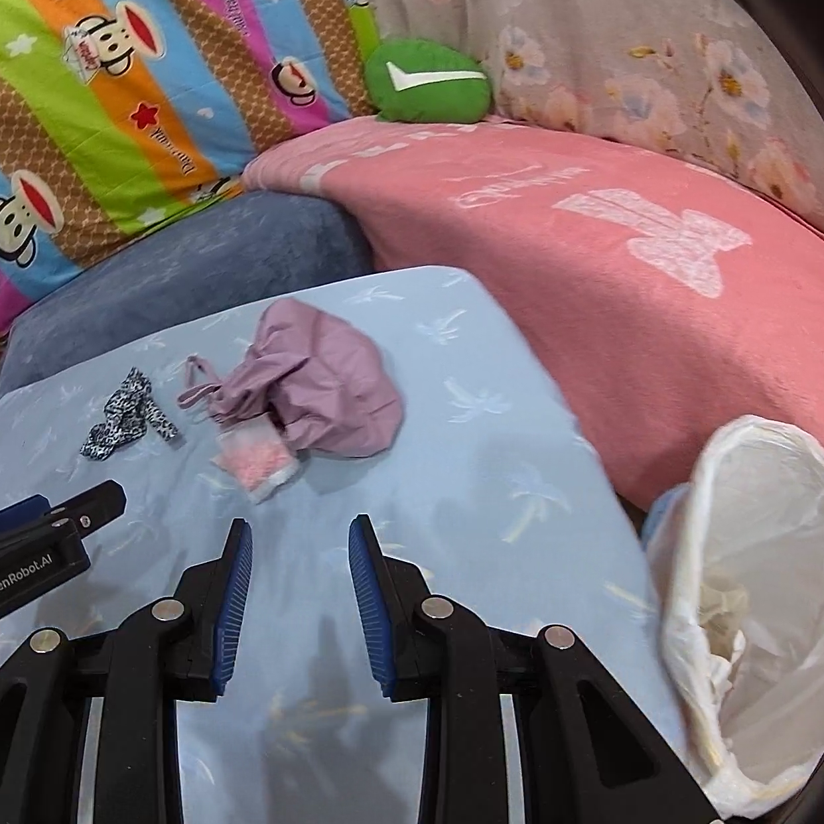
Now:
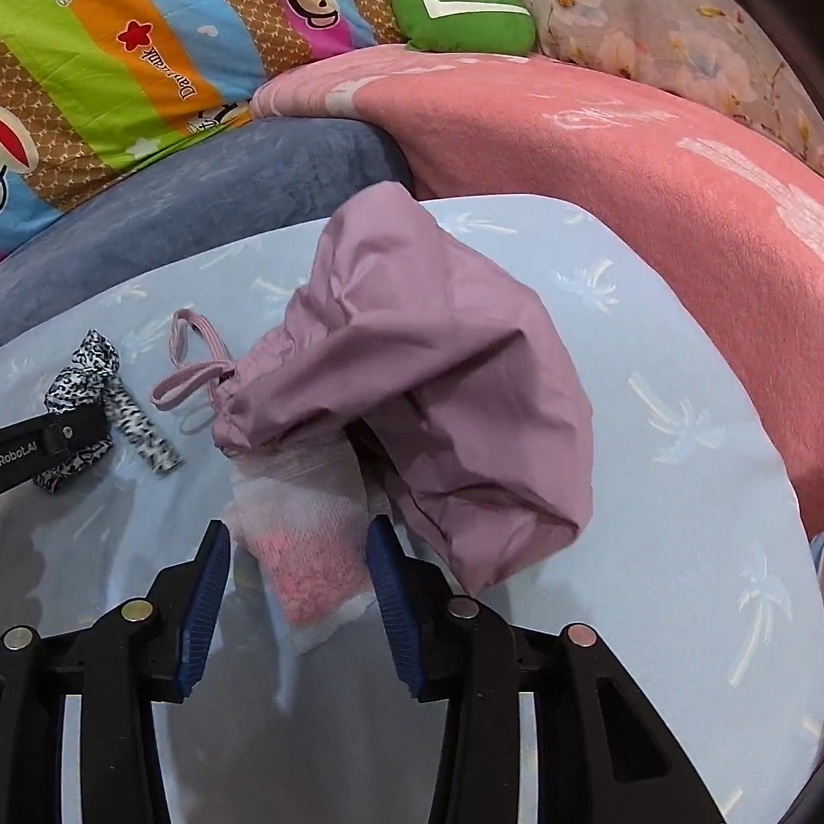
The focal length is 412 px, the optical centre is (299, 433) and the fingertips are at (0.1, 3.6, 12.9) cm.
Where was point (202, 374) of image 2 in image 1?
[203, 390]
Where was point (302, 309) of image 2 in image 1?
[252, 354]
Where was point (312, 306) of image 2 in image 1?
[256, 353]
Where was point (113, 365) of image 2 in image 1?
[147, 389]
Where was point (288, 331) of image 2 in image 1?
[245, 365]
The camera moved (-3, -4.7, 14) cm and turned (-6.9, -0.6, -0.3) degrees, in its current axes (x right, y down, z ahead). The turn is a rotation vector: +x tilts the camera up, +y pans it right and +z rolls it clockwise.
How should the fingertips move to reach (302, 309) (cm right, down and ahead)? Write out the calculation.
Match in image 1: (252, 354)
Lens distortion: too large to triangulate
Depth by eye ≈ 12.6 cm
Right of the camera = (x − centre x) × depth / focal length = (302 − 299) × 12.6 / 412 = 0.1 cm
Down from the camera = (y − centre y) × depth / focal length = (309 − 433) × 12.6 / 412 = -3.8 cm
From the fingertips = (right, down, depth) − fingertips = (0.1, -3.8, 12.6) − (0.1, 3.6, 12.9) = (0.0, -7.4, -0.3) cm
Between the fingers? no
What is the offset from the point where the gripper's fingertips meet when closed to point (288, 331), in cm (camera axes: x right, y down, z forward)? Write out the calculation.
Match in image 1: (245, 365)
Lens distortion: small
Corrected for the turn = (245, 365) rotated by (6.9, 0.6, 0.3) degrees = (248, 313)
Disparity in x = 248 − 288 = -40 px
Pixels from centre = 248 − 299 = -51 px
Depth = (focal length × move right − pixels from centre × move ahead) / disparity = (412 × (-3) − (-51) × 14) / (-40) = (-1236 − (-714)) / (-40) = -522 / (-40) = 13.1 cm
Right of the camera = (x − centre x) × depth / focal length = (288 − 299) × 13.1 / 412 = -0.3 cm
Down from the camera = (y − centre y) × depth / focal length = (331 − 433) × 13.1 / 412 = -3.2 cm
From the fingertips = (right, down, depth) − fingertips = (-0.3, -3.2, 13.1) − (0.1, 3.6, 12.9) = (-0.4, -6.8, 0.2) cm
Between the fingers? no
